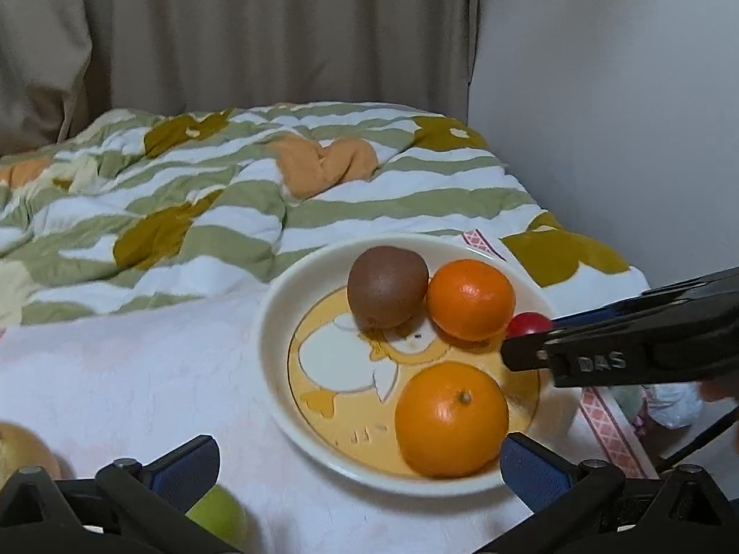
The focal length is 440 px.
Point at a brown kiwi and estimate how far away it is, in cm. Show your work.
Location: (387, 286)
Edges: (347, 286), (426, 286)
Size in pixels = 426 − 347 = 79 px
Actual size ≈ 5.1 cm
Depth = focal length × actual size / size in pixels = 440 × 5.1 / 79 = 28.4 cm
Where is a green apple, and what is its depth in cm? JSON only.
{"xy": [220, 513], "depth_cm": 17.0}
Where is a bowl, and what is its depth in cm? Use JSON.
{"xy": [305, 302], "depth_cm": 29.5}
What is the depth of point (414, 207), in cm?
73.7
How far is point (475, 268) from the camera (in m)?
0.27
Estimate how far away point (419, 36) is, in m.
1.11
